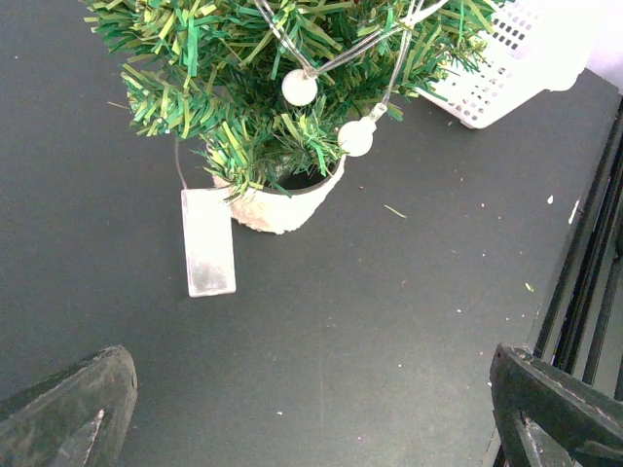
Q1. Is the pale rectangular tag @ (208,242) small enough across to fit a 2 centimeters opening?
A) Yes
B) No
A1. B)

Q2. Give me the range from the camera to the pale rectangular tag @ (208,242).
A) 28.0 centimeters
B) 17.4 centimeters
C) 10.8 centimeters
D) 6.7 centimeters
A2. A)

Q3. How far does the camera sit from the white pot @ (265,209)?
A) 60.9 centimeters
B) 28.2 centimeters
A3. B)

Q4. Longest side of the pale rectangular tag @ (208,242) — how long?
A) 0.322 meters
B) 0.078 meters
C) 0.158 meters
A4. B)

